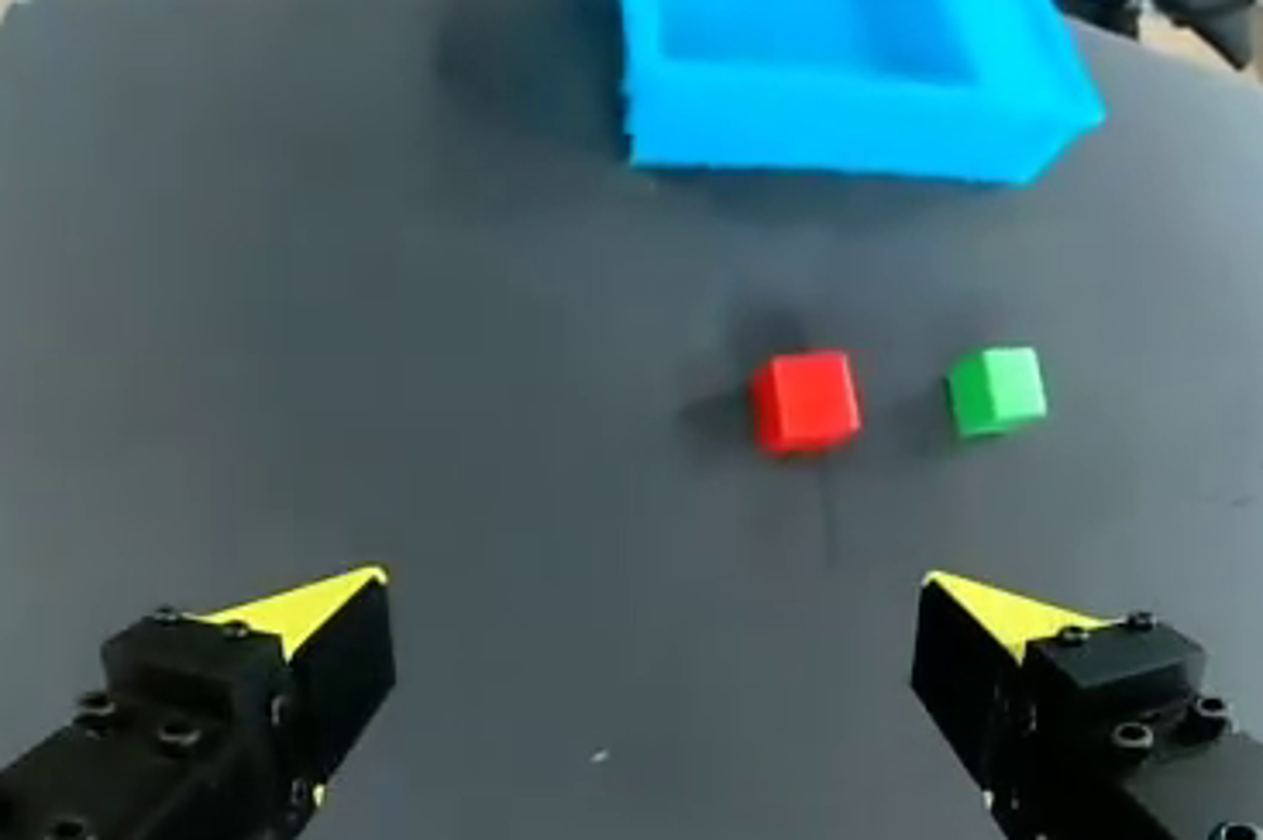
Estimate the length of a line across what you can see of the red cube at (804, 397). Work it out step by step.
True size ≈ 3.5 cm
Edge pixels: (800, 357), (811, 449)
Apparent size = √((811 − 800)² + (449 − 357)²) = 93 px
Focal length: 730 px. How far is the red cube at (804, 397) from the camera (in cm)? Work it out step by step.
Distance from the camera = focal length × true size / apparent size = 730 × 3.5 / 93 = 27.5 cm
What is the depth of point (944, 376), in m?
0.308
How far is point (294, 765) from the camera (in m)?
0.067
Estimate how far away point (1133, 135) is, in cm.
40.4
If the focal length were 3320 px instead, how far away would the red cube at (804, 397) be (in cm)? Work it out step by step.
Distance from the camera = focal length × true size / apparent size = 3320 × 3.5 / 93 = 124.9 cm
